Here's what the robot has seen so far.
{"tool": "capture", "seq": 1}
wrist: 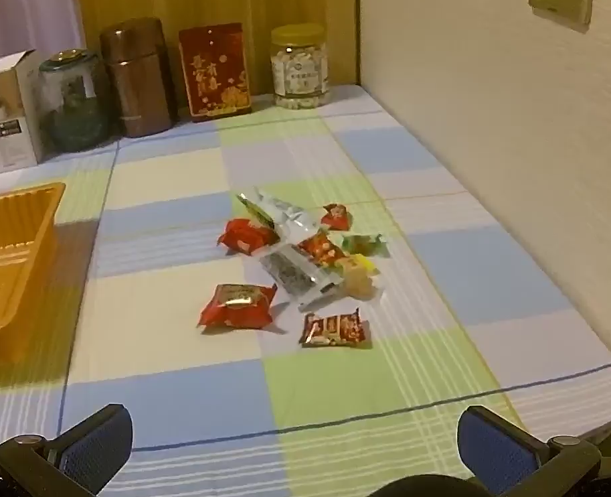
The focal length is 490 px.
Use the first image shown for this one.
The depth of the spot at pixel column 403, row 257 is 509 mm.
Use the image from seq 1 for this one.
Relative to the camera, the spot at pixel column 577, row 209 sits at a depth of 416 mm.
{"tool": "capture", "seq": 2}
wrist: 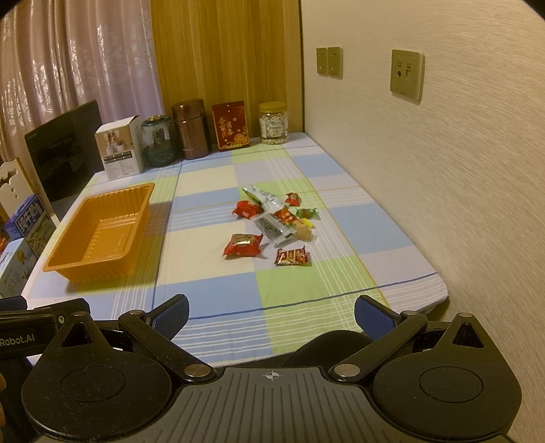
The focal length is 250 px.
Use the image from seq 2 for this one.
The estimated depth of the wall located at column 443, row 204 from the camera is 337 mm.
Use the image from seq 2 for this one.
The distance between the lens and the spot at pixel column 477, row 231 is 272 mm.
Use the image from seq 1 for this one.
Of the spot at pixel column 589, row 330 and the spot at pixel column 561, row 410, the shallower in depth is the spot at pixel column 561, row 410.
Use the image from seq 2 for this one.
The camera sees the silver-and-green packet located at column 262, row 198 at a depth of 544 mm.
